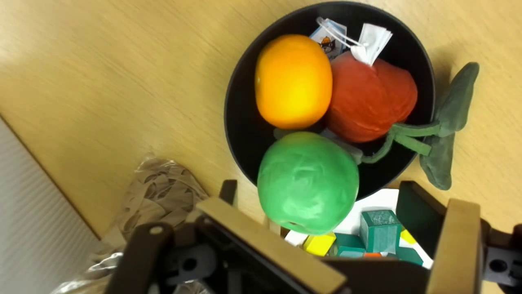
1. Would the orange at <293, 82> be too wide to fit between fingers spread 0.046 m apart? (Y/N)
Y
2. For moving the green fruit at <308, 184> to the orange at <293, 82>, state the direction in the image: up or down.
Up
